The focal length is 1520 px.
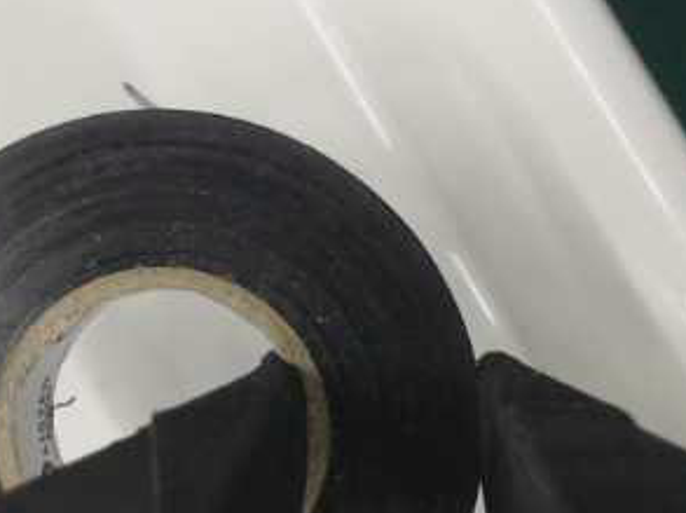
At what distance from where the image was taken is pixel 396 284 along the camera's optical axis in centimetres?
14.9

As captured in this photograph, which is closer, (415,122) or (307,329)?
(307,329)

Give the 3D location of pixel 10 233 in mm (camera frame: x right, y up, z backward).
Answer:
(-32, 2, -147)

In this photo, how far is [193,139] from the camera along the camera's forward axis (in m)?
0.148

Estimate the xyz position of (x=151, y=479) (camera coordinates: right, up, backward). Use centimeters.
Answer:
(-1.4, -1.6, -11.1)

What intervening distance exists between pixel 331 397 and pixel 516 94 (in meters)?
0.082

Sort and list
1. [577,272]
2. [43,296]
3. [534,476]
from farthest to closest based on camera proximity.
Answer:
[577,272]
[43,296]
[534,476]

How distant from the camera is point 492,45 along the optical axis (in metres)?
0.217

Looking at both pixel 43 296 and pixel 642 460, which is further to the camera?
pixel 43 296

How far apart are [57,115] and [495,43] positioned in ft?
0.217

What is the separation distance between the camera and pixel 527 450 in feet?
0.384

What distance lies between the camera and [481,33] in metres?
0.218

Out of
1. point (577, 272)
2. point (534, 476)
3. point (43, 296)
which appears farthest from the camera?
point (577, 272)

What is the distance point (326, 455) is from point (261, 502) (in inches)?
0.81

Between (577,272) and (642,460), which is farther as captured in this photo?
(577,272)

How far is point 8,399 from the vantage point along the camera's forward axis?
0.482ft

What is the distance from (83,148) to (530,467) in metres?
0.059

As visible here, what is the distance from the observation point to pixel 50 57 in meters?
0.232

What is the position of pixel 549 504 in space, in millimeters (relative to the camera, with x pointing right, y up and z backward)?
(14, -17, -104)

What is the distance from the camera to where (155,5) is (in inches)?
9.27

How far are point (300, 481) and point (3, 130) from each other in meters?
0.100

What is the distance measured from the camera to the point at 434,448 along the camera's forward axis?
5.87 inches

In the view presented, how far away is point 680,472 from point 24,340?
6.7 cm
